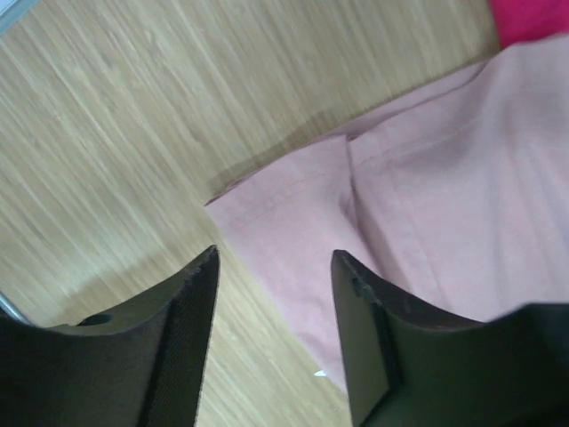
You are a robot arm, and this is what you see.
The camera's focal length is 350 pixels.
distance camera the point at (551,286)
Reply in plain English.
The depth is 24.8 centimetres.

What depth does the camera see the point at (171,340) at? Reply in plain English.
About 8.4 centimetres.

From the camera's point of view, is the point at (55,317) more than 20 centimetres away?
yes

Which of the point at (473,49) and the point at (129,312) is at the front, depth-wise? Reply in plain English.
That would be the point at (129,312).

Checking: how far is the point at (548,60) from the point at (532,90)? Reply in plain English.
Around 1.6 centimetres, point to point.

